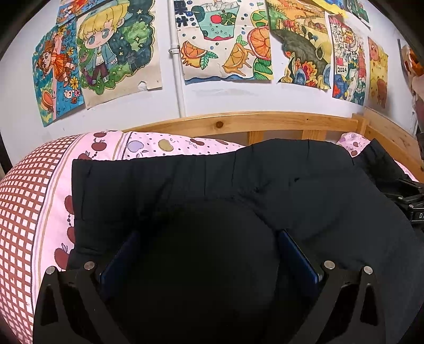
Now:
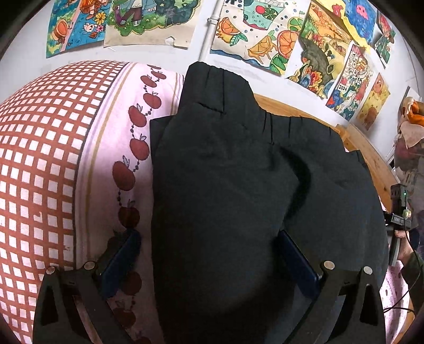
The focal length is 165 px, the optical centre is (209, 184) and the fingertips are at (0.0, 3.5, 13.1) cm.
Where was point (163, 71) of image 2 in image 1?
[107, 137]
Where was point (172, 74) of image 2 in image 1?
[116, 137]
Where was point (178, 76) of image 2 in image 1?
[124, 136]
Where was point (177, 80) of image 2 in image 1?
[118, 145]
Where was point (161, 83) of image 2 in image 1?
[98, 157]
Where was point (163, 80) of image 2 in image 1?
[100, 152]
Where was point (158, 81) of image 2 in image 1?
[95, 156]
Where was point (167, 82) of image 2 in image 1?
[105, 153]
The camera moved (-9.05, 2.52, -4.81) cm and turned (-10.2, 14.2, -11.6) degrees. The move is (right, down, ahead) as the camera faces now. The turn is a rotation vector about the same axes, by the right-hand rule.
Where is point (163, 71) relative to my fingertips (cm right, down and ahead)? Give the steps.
Same point in image 1: (107, 137)
Lens distortion: too large to triangulate
Depth ≈ 15.2 cm
Right of the camera ≈ -5.3 cm
Down from the camera ≈ -13.1 cm
From the fingertips = (right, down, depth) − fingertips = (-5.3, -13.1, 15.2) − (0.0, 3.5, 13.1) = (-5.3, -16.6, 2.1) cm
Between the fingers? no
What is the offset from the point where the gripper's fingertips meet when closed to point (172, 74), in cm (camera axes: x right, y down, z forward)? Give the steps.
Same point in image 1: (116, 137)
Lens distortion: too large to triangulate
Depth ≈ 15.9 cm
Right of the camera ≈ -4.4 cm
Down from the camera ≈ -13.0 cm
From the fingertips = (right, down, depth) − fingertips = (-4.4, -13.0, 15.9) − (0.0, 3.5, 13.1) = (-4.4, -16.5, 2.8) cm
Between the fingers? no
